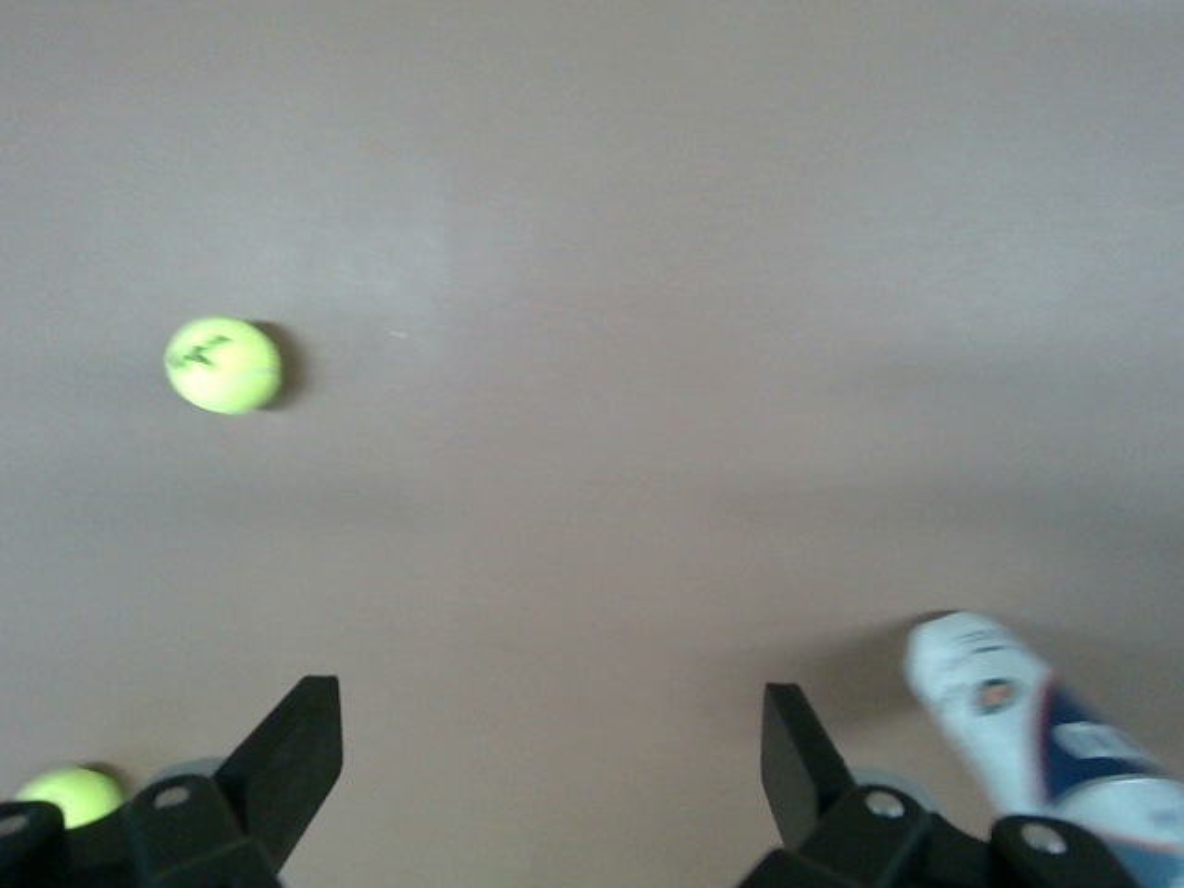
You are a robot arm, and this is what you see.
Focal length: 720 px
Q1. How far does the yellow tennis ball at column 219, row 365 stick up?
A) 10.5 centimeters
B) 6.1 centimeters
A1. B

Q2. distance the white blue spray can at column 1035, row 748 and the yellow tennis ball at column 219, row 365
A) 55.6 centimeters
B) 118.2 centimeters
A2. A

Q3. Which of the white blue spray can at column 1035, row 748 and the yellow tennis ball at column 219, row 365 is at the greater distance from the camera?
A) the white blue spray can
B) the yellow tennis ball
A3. B

